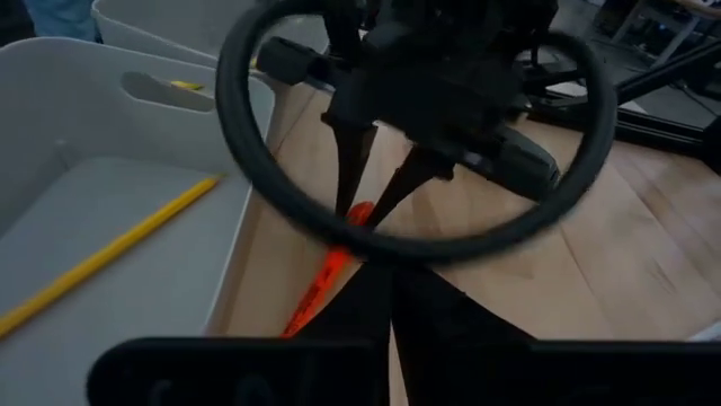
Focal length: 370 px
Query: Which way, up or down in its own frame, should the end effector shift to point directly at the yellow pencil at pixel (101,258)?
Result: down
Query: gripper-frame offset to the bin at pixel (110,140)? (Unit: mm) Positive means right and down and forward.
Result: [-181, -14, 148]
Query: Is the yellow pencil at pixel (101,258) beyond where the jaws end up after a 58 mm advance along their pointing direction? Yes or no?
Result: Yes
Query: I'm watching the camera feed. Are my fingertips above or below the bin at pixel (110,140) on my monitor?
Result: Below
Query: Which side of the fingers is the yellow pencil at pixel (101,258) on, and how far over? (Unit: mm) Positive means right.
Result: -149
